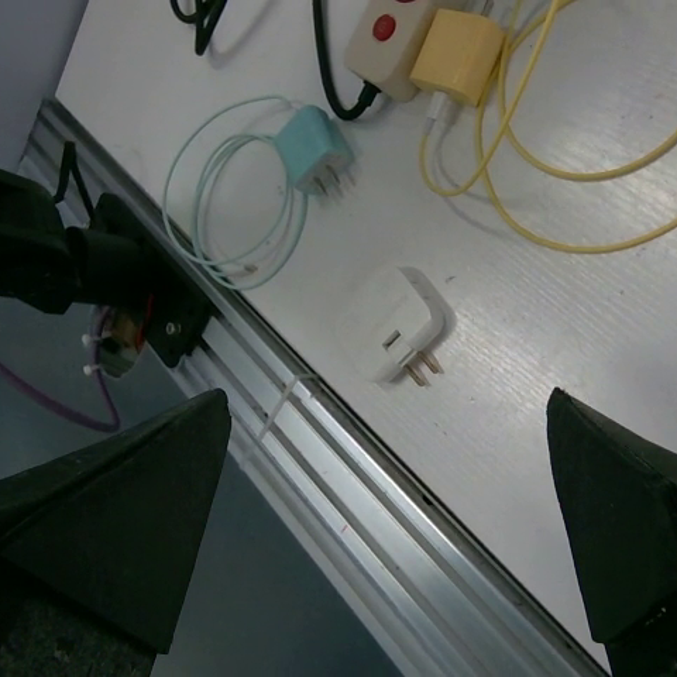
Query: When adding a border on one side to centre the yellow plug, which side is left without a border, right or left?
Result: left
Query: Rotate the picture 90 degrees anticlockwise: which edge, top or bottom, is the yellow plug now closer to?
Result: top
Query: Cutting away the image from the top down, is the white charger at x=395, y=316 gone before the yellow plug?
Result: no
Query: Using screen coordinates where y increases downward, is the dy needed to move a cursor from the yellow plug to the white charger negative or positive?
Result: positive
